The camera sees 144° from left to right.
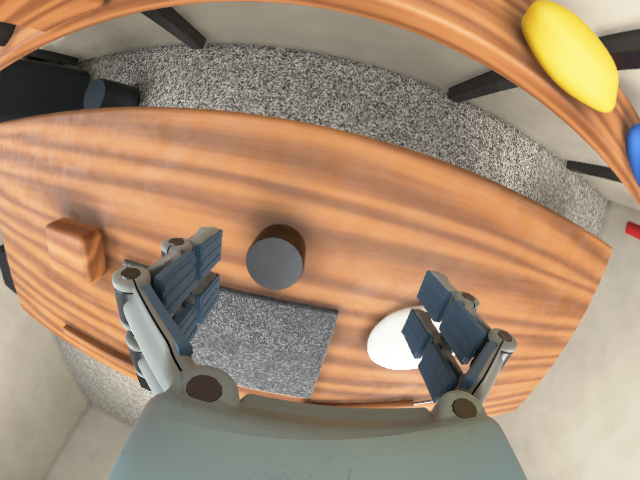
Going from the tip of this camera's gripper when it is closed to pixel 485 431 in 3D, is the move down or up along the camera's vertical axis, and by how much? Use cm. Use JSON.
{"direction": "down", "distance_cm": 1.7}

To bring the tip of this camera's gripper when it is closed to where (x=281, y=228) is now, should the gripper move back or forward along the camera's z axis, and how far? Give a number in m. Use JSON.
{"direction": "forward", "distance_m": 0.159}

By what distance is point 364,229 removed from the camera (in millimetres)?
326

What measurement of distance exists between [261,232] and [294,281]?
7.2 centimetres

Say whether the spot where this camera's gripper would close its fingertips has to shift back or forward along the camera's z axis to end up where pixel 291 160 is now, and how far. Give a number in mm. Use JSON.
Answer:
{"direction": "forward", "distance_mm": 150}

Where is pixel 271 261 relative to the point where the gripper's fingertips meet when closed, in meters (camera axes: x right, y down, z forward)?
(-0.055, -0.003, 0.139)

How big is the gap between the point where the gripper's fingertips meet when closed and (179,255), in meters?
0.081

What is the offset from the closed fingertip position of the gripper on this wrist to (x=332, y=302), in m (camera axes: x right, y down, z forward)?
(0.018, 0.063, 0.215)

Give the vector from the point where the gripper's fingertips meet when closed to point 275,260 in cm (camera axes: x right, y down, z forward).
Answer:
(-5.1, -0.5, 13.8)

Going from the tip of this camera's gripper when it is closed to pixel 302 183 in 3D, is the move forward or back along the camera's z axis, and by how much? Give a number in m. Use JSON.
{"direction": "forward", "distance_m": 0.160}

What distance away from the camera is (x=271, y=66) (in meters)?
0.865

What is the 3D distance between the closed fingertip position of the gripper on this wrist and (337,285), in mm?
211

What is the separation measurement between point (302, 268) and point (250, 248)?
0.063 metres

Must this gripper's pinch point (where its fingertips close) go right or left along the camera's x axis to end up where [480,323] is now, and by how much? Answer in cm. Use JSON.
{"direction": "right", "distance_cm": 7.2}

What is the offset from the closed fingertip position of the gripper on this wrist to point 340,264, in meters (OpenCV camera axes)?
(0.027, 0.005, 0.196)

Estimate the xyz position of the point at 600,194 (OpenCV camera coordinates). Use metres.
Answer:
(2.057, -0.334, 1.021)

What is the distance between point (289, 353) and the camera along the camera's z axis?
0.380 metres

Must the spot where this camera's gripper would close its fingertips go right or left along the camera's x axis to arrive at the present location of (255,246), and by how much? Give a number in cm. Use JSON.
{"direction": "left", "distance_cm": 7.3}

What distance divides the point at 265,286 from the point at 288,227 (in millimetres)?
78

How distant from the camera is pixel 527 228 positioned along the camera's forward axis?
0.327 metres
